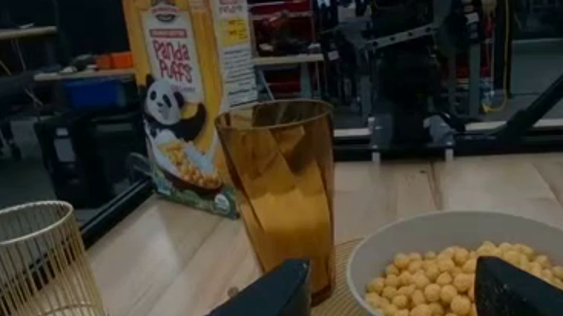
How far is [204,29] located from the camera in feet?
1.789

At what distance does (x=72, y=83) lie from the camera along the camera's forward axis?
325.3cm

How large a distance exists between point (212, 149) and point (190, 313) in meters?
0.227

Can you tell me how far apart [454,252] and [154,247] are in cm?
34.0

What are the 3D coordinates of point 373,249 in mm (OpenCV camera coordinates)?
(72, 71, 377)

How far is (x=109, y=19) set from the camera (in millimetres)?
4531

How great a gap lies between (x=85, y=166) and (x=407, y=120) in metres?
2.710

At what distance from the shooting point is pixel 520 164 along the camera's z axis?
0.653m

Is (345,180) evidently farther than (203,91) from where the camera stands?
Yes

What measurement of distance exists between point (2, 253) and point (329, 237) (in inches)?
9.31

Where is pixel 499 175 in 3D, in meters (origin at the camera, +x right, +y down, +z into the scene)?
(0.289, 0.022, 0.626)

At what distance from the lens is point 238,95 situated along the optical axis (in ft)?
1.863

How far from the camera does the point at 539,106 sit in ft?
2.236

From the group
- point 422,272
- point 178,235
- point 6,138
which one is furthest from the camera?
point 6,138

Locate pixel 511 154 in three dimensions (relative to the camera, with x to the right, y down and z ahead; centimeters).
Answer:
(34.0, -0.7, 69.8)

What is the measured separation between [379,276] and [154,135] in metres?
0.410

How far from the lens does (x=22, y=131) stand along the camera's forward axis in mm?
4172

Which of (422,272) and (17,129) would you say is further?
(17,129)

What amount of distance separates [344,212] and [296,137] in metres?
0.236

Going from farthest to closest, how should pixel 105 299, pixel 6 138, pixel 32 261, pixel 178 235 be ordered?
pixel 6 138 → pixel 178 235 → pixel 105 299 → pixel 32 261

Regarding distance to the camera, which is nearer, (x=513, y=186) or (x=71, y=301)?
(x=71, y=301)

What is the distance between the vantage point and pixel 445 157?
717 millimetres

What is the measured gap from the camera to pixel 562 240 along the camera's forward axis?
1.096 ft
